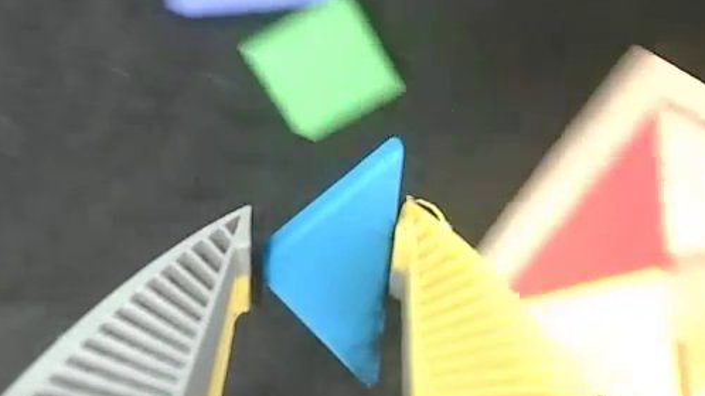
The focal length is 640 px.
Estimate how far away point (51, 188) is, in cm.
22.5
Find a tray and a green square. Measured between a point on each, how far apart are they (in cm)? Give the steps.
Tray: at (598, 119), depth ≈ 21.7 cm
Green square: at (320, 64), depth ≈ 20.8 cm
Offset across the image ≈ 9.5 cm
Depth offset = 21.7 - 20.8 = 0.9 cm
Straight-line distance = sqrt(offset across the image^2 + depth offset^2) = sqrt(9.5^2 + 0.9^2) = 9.5 cm
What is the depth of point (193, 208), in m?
0.229
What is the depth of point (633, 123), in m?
0.217
